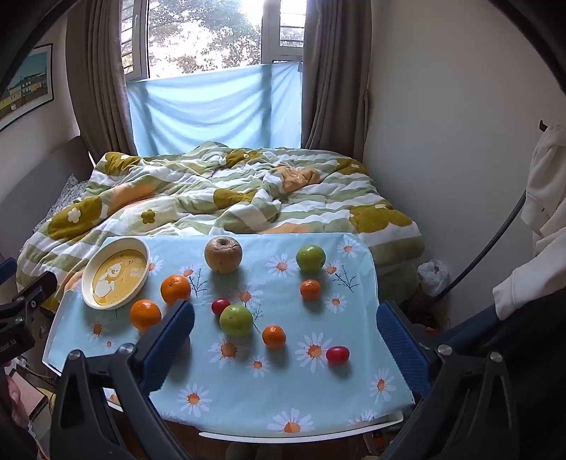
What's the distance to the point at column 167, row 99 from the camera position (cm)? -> Approximately 116.6 cm.
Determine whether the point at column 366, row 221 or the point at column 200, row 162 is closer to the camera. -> The point at column 366, row 221.
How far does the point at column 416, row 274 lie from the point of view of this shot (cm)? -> Approximately 73.0 cm.
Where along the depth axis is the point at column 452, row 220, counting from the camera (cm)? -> Approximately 66.0 cm.
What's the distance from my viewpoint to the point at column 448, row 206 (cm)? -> Approximately 68.1 cm.
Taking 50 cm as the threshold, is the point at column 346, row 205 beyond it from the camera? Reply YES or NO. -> YES.
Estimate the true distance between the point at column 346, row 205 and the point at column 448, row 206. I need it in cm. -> Approximately 44.0 cm.
